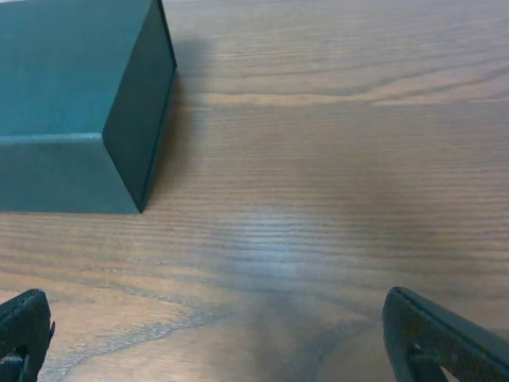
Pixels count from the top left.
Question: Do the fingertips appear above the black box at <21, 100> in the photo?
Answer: No

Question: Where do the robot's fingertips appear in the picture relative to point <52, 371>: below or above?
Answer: Above

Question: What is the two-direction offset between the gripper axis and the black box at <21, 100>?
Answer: Left 0.123 metres; up 0.032 metres

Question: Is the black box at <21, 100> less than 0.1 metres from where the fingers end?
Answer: No

